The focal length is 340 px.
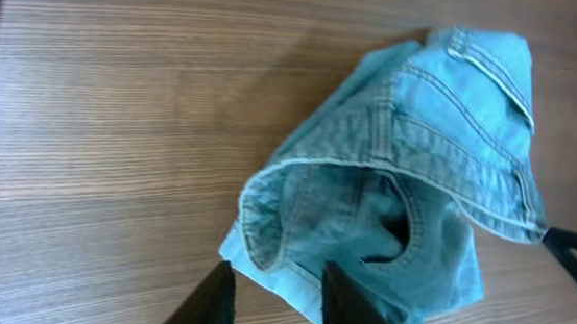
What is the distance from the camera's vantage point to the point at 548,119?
0.418 m

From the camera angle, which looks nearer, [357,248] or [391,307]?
[357,248]

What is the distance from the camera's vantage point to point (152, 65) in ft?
0.829

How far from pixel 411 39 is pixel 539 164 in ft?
0.826

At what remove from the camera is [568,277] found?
496mm

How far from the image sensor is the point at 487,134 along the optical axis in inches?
10.61

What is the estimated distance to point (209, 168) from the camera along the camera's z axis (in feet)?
0.925

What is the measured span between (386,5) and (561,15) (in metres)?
0.243

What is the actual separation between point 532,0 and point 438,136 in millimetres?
261

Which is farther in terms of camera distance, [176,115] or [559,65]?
[559,65]

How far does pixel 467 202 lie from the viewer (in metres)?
0.250

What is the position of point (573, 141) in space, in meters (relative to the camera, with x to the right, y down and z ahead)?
(0.370, -0.027, 0.442)

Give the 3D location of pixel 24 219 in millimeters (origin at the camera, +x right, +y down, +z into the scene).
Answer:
(-192, 42, 241)

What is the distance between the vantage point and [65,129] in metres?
0.240

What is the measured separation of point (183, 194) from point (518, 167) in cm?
27.7

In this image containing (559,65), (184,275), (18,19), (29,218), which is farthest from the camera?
(559,65)

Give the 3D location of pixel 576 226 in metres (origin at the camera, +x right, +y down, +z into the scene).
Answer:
(0.404, 0.091, 0.479)

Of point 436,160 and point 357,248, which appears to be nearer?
point 436,160

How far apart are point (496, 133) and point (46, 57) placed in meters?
0.342

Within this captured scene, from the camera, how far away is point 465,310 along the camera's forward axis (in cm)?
43.0

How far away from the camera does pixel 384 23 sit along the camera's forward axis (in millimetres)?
315

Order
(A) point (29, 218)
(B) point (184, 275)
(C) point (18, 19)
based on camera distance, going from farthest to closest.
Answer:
1. (B) point (184, 275)
2. (A) point (29, 218)
3. (C) point (18, 19)

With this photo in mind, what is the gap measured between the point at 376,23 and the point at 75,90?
0.257 meters
